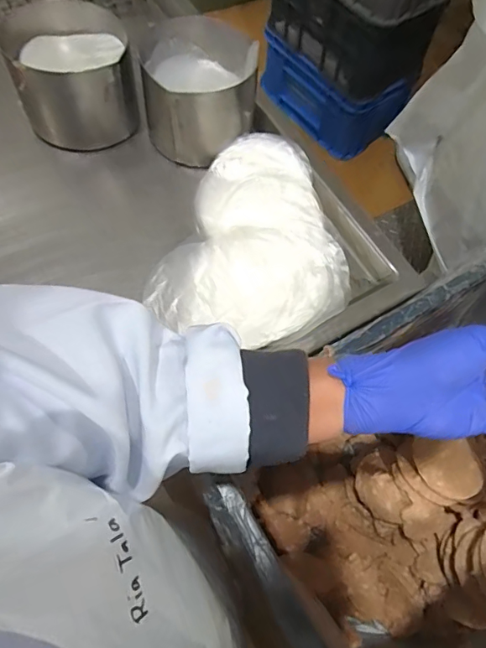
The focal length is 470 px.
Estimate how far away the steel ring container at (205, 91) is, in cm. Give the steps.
Opposite edges: (198, 15), (198, 169)
Physical size ≈ 19.8 cm
Apparent size = 169 − 15 = 154 px
Distance from the camera = focal length × physical size / apparent size = 470 × 19.8 / 154 = 60.4 cm
